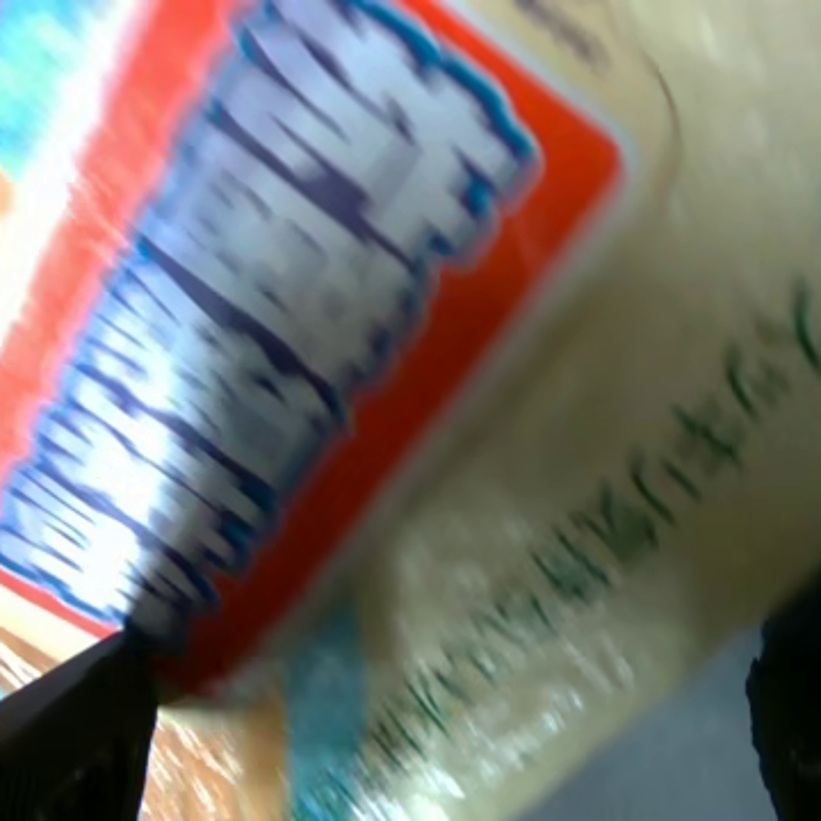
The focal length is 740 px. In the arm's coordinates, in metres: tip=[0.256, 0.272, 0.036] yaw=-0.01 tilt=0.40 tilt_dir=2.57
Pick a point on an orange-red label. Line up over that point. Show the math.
Orange-red label: at (356, 181)
Going straight down, the gripper lands at: (439, 674)
Error right in the picture ≈ -0.003 m
Error up in the picture ≈ 0.060 m
Picture right, in the arm's axes = (cos(yaw), sin(yaw)) = (cos(-0.01), sin(-0.01)) = (1.000, -0.010)
Picture up, in the arm's axes = (-sin(yaw), cos(yaw)) = (0.010, 1.000)
Move = error right · picture right + error up · picture up = -0.003 · (1.000, -0.010) + 0.060 · (0.010, 1.000) = (-0.002, 0.060) m
New position = tip + move = (0.256, 0.272) + (-0.002, 0.060) = (0.254, 0.332) m
Distance to move = √((-0.002)² + 0.060²) = 0.060 m
Lined up before moving (within 0.02 m)? 0.060 ≥ 0.02, so no
